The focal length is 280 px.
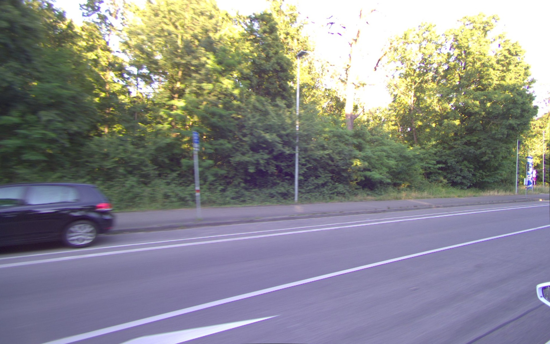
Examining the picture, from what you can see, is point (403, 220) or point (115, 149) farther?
point (115, 149)

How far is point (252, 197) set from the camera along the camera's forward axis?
1590 cm

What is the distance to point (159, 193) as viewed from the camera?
12.9 metres

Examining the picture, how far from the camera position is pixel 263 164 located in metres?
17.0

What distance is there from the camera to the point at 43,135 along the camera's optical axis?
11.2 metres

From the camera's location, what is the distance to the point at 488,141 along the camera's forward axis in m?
28.5

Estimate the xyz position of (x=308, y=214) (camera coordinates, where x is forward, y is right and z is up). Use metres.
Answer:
(12.48, 1.38, -1.74)

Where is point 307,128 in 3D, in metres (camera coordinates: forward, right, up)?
(16.46, 1.77, 2.57)

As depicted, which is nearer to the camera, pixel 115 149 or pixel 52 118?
pixel 52 118

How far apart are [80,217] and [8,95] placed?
27.6ft

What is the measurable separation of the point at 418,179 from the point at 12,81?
2936 cm

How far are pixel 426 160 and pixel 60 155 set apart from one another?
104ft

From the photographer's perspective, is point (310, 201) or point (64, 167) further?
point (310, 201)

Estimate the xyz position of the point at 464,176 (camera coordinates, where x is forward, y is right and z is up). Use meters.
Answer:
(30.63, 20.33, -0.22)

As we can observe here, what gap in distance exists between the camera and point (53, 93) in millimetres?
11025

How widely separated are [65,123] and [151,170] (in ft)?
12.7

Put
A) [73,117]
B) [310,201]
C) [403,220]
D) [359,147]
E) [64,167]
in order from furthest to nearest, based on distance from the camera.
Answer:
1. [359,147]
2. [310,201]
3. [73,117]
4. [64,167]
5. [403,220]

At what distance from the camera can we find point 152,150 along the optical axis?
14.2 metres

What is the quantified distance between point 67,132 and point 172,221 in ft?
25.4

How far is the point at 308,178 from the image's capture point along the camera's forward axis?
18.8 metres

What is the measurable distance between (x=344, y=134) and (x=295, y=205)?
318 inches

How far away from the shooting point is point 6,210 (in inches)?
228

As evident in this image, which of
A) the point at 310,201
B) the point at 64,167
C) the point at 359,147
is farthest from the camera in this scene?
the point at 359,147
